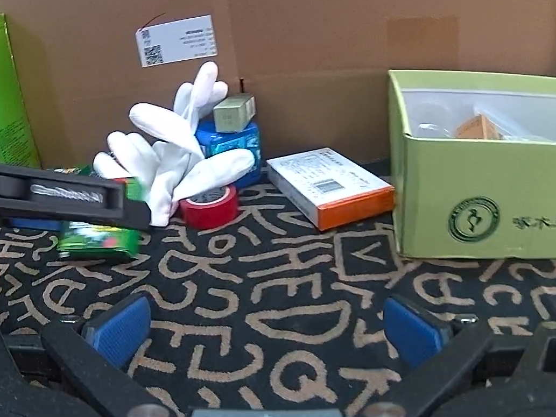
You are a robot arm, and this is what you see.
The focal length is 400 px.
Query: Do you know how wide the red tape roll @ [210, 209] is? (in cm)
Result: Approximately 3.1 cm.
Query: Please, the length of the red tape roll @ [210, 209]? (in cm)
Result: Approximately 4.5 cm.
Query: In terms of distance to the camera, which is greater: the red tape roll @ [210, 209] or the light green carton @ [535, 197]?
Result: The red tape roll.
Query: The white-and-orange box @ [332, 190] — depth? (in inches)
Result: Approximately 12.1 in.
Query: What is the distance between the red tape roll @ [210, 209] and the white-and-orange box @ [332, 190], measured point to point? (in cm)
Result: Approximately 9.6 cm.
